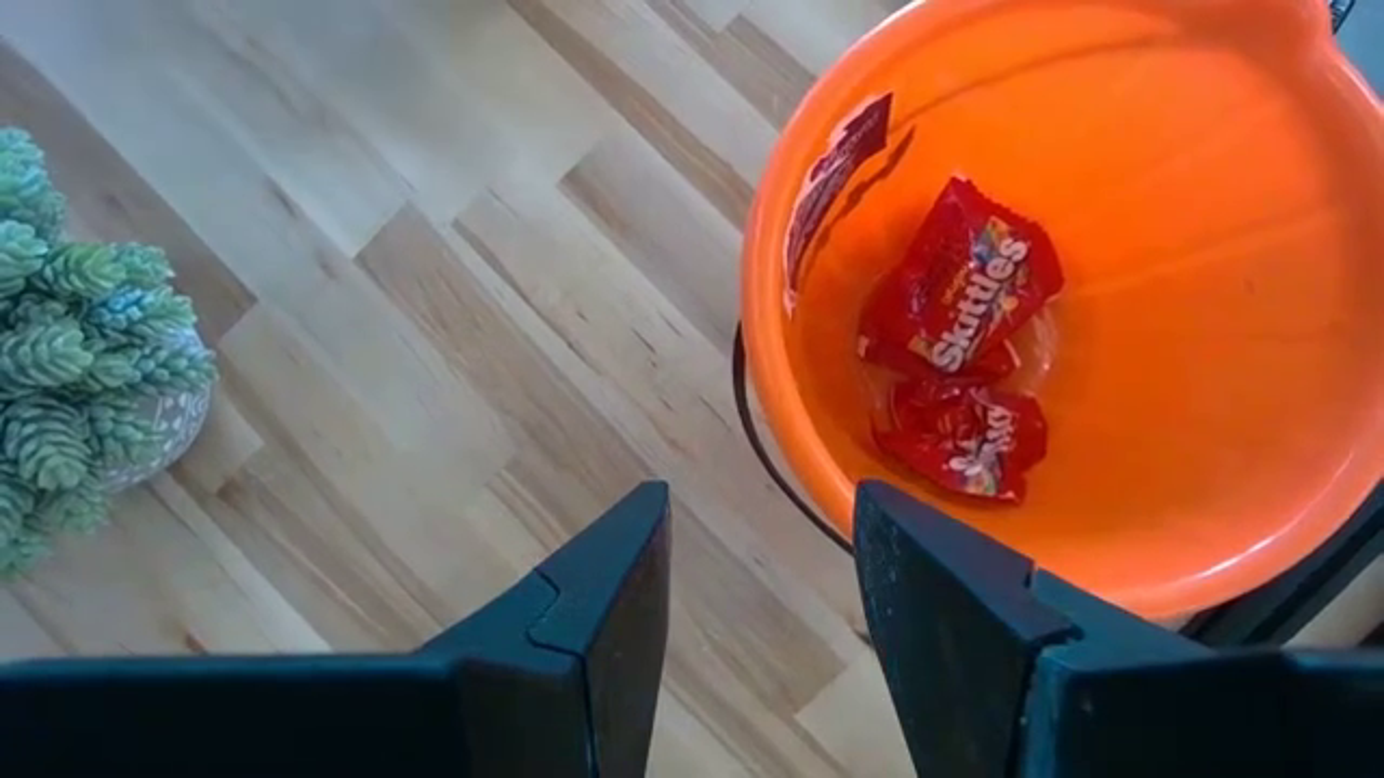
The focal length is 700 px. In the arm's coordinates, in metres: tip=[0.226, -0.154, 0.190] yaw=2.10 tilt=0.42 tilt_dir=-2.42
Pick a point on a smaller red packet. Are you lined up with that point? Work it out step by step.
Smaller red packet: at (967, 435)
Where the gripper would land: (769, 453)
Gap right in the image: about 0.078 m
Gap up in the image: about 0.008 m
Image right, in the arm's axes = (cos(yaw), sin(yaw)) = (cos(2.10), sin(2.10)) = (-0.505, 0.863)
Image up, in the arm's axes = (-sin(yaw), cos(yaw)) = (-0.863, -0.505)
Move = gap right * image right + gap up * image up = 0.078 * (-0.505, 0.863) + 0.008 * (-0.863, -0.505) = (-0.046, 0.063) m
New position = tip + move = (0.226, -0.154) + (-0.046, 0.063) = (0.180, -0.091) m
Distance to move = sqrt((-0.046)^2 + 0.063^2) = 0.078 m
Lined up (within 0.02 m)? 0.078 >= 0.02, so no
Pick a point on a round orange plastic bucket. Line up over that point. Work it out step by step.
Round orange plastic bucket: at (1164, 122)
Where the gripper would land: (769, 453)
Gap right in the image: about 0.116 m
Gap up in the image: about 0.101 m
Image right, in the arm's axes = (cos(yaw), sin(yaw)) = (cos(2.10), sin(2.10)) = (-0.505, 0.863)
Image up, in the arm's axes = (-sin(yaw), cos(yaw)) = (-0.863, -0.505)
Move = gap right * image right + gap up * image up = 0.116 * (-0.505, 0.863) + 0.101 * (-0.863, -0.505) = (-0.146, 0.049) m
New position = tip + move = (0.226, -0.154) + (-0.146, 0.049) = (0.080, -0.105) m
Distance to move = sqrt((-0.146)^2 + 0.049^2) = 0.154 m
Lined up before the move (within 0.02 m)? 0.154 >= 0.02, so no
